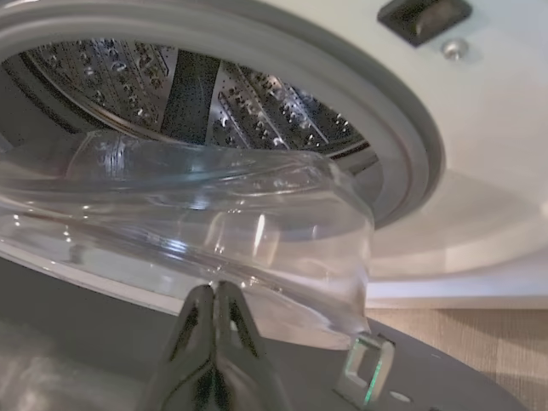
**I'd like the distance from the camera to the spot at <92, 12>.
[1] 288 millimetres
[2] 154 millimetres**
[2] 154 millimetres

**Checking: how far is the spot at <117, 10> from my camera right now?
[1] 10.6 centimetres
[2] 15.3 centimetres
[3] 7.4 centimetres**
[2] 15.3 centimetres

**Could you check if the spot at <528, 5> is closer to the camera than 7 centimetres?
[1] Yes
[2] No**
[2] No

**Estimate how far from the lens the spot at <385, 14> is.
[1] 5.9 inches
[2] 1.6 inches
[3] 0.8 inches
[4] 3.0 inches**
[1] 5.9 inches

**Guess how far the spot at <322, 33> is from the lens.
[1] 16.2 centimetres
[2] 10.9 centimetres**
[1] 16.2 centimetres

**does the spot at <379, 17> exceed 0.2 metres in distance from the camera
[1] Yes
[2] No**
[2] No

